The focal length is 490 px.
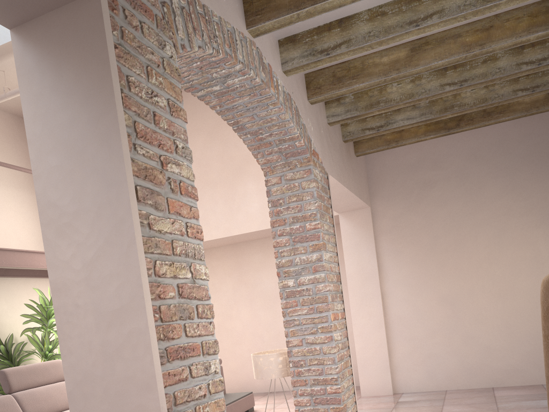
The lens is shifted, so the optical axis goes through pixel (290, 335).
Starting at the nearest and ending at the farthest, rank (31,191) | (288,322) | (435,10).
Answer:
(435,10)
(288,322)
(31,191)

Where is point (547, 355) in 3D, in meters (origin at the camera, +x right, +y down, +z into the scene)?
(0.97, 0.08, 1.83)

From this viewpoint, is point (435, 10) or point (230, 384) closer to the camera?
point (435, 10)

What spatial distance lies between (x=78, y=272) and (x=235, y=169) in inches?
199

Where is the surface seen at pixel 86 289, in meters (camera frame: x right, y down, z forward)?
(-0.69, -0.16, 1.65)

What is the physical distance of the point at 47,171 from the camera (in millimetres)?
1658

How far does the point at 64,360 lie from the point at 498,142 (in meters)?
5.14

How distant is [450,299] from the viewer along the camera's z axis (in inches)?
219

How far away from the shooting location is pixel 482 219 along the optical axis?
5371mm

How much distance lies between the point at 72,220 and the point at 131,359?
0.51 m

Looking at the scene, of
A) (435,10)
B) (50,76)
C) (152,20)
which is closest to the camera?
(50,76)

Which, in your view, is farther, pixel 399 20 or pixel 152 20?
pixel 399 20

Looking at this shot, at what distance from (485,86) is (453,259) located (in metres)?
1.85

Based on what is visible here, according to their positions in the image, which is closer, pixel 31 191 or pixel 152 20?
pixel 152 20

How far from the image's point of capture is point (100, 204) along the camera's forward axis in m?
1.60

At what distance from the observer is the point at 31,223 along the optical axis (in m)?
6.66

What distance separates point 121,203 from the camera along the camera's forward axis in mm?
1568

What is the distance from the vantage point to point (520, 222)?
5.24 metres

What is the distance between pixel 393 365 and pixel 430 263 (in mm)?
1277

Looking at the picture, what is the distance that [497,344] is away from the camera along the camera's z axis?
214 inches

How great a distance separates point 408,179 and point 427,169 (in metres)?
0.23

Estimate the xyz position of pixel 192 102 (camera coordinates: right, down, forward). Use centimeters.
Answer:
(-131, -310, 644)

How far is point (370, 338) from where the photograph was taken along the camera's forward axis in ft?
19.2
